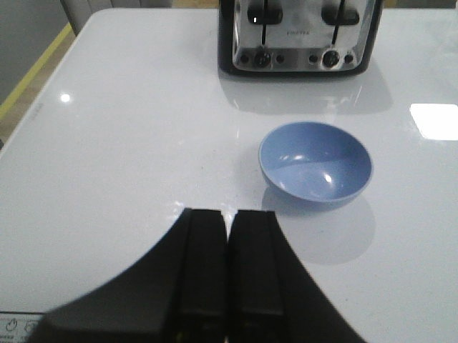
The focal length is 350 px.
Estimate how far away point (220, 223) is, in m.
0.107
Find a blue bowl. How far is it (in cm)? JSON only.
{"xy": [313, 161], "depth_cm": 48.0}
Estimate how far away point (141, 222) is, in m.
0.427
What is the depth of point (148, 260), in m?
0.084
